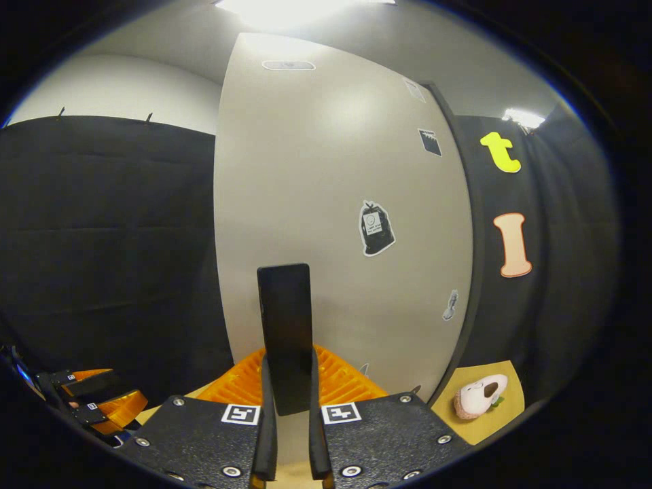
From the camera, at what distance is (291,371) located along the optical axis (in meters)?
0.105

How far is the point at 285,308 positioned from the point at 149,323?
1.134 m

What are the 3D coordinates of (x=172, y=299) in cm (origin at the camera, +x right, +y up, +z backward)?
(-80.0, -33.2, -91.0)

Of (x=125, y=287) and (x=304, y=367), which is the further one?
(x=125, y=287)

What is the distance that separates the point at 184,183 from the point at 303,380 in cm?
139.0

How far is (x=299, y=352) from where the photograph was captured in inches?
4.26

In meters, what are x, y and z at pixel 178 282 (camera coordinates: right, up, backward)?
(-0.787, -0.237, -0.965)

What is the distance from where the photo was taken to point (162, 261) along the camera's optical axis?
2.951 ft

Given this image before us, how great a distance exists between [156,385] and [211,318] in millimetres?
608

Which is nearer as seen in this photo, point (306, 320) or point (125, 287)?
point (306, 320)

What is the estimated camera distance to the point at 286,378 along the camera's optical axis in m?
0.103

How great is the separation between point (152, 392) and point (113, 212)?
110.2 centimetres

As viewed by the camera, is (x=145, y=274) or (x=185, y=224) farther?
(x=185, y=224)

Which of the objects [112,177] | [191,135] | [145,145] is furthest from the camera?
[191,135]

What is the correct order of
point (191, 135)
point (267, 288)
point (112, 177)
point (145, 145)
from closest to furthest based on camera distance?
point (267, 288)
point (112, 177)
point (145, 145)
point (191, 135)

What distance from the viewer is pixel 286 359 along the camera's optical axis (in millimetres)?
105

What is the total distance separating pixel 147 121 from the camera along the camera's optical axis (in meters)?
0.776

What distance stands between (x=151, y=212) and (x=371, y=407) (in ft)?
4.135

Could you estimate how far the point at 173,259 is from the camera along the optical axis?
963 millimetres

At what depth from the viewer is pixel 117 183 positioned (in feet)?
2.174

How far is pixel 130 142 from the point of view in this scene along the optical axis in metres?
0.703

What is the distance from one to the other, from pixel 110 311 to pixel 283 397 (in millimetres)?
1068

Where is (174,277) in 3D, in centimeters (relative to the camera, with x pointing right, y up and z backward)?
(-80.3, -20.1, -95.1)
